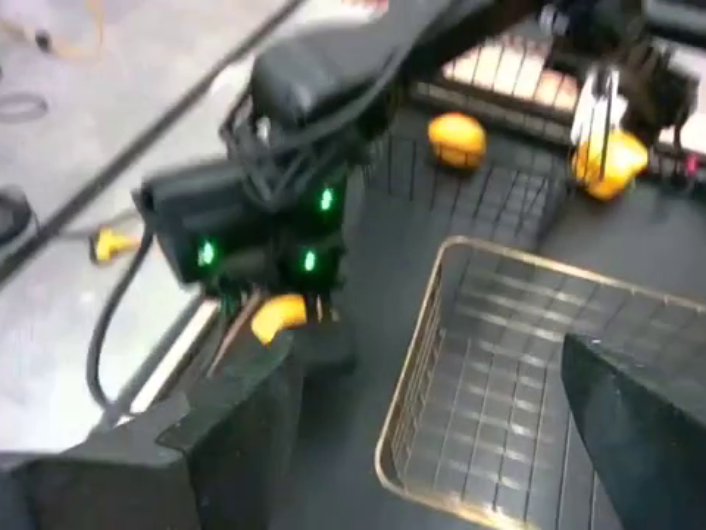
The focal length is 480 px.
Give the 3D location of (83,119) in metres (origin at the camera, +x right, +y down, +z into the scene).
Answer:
(-1.025, -0.552, 1.900)

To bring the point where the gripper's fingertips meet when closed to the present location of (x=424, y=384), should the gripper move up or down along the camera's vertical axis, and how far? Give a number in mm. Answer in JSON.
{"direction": "down", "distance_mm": 99}

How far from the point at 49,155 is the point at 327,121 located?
1885 millimetres

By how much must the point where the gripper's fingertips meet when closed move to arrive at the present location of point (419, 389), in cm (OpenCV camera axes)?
(4.7, 10.3, 35.8)

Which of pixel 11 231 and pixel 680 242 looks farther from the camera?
pixel 11 231

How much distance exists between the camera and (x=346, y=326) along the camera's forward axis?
1.217 ft

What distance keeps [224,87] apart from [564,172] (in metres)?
1.730

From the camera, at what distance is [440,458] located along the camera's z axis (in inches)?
16.94

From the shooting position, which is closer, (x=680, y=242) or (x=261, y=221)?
(x=261, y=221)

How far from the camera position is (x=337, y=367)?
0.357 meters

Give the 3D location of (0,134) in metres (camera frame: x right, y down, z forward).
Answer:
(-1.284, -0.476, 1.846)

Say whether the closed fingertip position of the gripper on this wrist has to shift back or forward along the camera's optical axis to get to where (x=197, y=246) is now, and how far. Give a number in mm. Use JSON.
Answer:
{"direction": "forward", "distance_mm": 186}

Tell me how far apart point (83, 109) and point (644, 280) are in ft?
6.777

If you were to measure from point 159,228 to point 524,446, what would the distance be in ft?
1.199

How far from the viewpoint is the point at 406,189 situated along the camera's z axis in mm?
614

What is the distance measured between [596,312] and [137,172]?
1649mm

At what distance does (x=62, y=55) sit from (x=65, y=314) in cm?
131.7

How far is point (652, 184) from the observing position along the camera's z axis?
623 millimetres

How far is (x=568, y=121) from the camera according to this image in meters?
0.678

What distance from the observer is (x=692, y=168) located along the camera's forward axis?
2.001 feet

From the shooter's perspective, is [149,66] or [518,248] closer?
[518,248]

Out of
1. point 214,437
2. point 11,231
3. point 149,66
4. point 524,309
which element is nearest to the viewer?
point 214,437

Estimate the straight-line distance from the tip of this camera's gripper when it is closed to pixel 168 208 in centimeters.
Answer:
21.4

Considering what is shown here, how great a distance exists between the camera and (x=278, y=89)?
27.1cm

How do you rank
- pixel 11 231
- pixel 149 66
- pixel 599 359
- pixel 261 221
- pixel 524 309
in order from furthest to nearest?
pixel 149 66, pixel 11 231, pixel 524 309, pixel 261 221, pixel 599 359

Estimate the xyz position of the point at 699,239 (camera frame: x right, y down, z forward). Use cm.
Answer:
(44.3, -3.3, 57.1)

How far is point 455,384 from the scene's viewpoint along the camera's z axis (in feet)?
1.537
